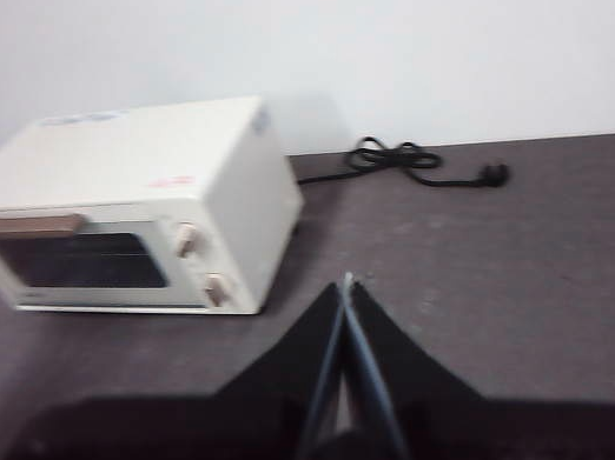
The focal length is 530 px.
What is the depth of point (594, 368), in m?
0.505
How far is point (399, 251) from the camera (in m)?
0.685
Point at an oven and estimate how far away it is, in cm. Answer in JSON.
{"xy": [125, 211], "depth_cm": 54.4}
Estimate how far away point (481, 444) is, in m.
0.053
